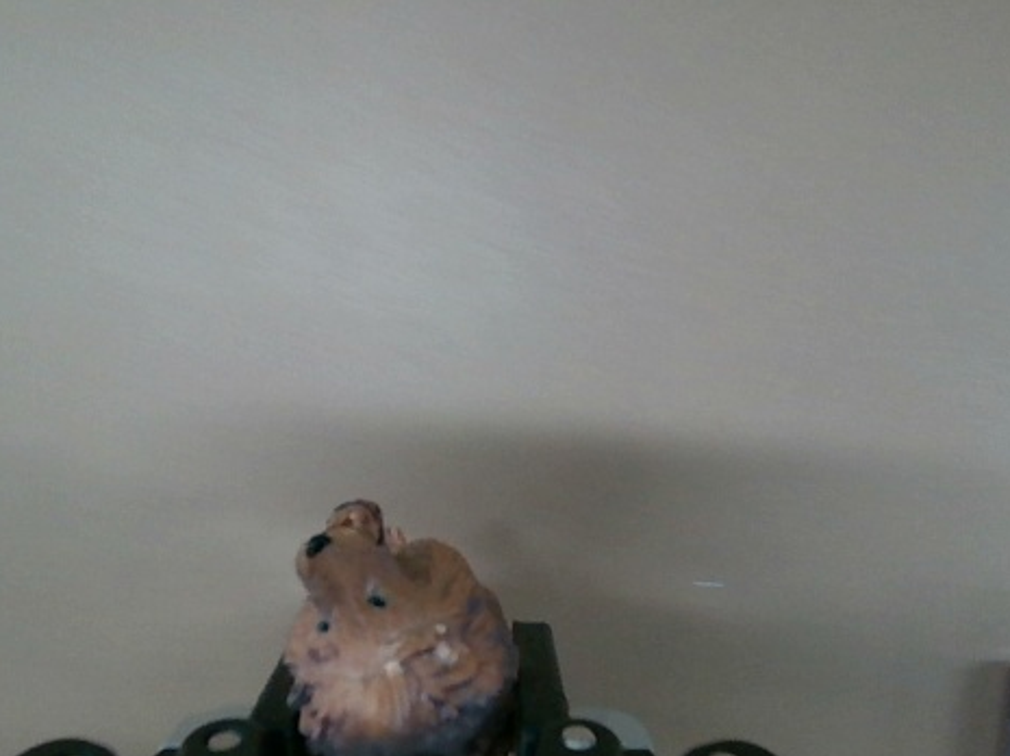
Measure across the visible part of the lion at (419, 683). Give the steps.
True size ≈ 3.0 cm
Endpoints: (294, 683), (515, 683)
Apparent size = 515 - 294 = 221 px
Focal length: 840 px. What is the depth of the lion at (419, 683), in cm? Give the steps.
Depth = focal length × true size / apparent size = 840 × 3.0 / 221 = 11.4 cm
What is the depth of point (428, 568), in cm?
12.1
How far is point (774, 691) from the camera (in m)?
0.253
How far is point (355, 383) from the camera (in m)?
0.250
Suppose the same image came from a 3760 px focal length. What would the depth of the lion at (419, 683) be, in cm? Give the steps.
Depth = focal length × true size / apparent size = 3760 × 3.0 / 221 = 51.0 cm
